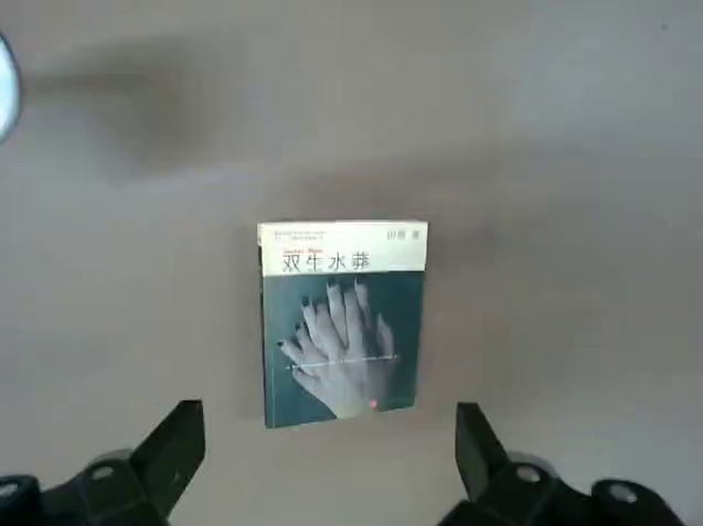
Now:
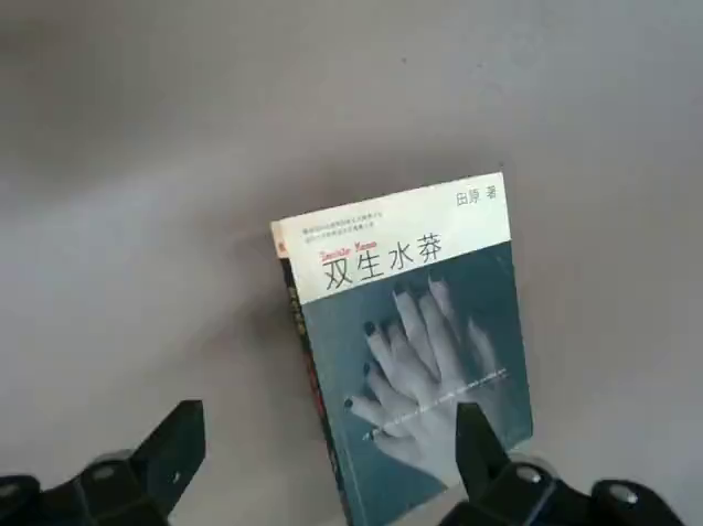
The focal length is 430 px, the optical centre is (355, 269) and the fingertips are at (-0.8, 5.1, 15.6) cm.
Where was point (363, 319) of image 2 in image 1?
[302, 295]
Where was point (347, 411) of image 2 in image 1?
[278, 348]
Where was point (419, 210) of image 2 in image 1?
[358, 236]
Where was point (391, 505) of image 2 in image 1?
[295, 415]
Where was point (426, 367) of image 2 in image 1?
[339, 337]
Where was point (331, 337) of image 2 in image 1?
[278, 301]
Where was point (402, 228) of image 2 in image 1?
[342, 245]
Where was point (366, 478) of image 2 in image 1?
[281, 393]
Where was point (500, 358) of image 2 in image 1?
[397, 347]
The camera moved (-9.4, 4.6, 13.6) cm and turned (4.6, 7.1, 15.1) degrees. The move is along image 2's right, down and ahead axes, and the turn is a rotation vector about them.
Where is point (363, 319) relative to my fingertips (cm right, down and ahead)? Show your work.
Same point in image 1: (302, 295)
Lens distortion: small
With the camera's turn undone = (302, 295) rotated by (-4.6, -7.1, -15.1) degrees = (260, 351)
Shift in x = 260 − 363 = -103 px
Pixels from centre = 260 − 355 = -95 px
Depth = (focal length × move right − pixels from centre × move ahead) ÷ shift = (430 × (-9.4) − (-95) × 13.6) ÷ (-103) = (-4042 − (-1292)) ÷ (-103) = -2750 ÷ (-103) = 26.7 cm
Right of the camera = (x − centre x) × depth ÷ focal length = (363 − 355) × 26.7 ÷ 430 = 0.5 cm
Down from the camera = (y − centre y) × depth ÷ focal length = (319 − 269) × 26.7 ÷ 430 = 3.1 cm
From the fingertips = (right, down, depth) − fingertips = (0.5, 3.1, 26.7) − (-0.8, 5.1, 15.6) = (1.3, -2.0, 11.1) cm
Would closing now pinch that exact spot? no
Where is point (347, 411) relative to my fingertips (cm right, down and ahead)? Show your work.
Same point in image 1: (278, 348)
Lens distortion: small
With the camera's turn undone = (278, 348) rotated by (-4.6, -7.1, -15.1) degrees = (249, 412)
Shift in x = 249 − 347 = -98 px
Pixels from centre = 249 − 355 = -106 px
Depth = (focal length × move right − pixels from centre × move ahead) ÷ shift = (430 × (-9.4) − (-106) × 13.6) ÷ (-98) = (-4042 − (-1441.6)) ÷ (-98) = -2600.4 ÷ (-98) = 26.5 cm
Right of the camera = (x − centre x) × depth ÷ focal length = (347 − 355) × 26.5 ÷ 430 = -0.5 cm
Down from the camera = (y − centre y) × depth ÷ focal length = (411 − 269) × 26.5 ÷ 430 = 8.8 cm
From the fingertips = (right, down, depth) − fingertips = (-0.5, 8.8, 26.5) − (-0.8, 5.1, 15.6) = (0.3, 3.7, 10.9) cm
Would closing now pinch that exact spot? no
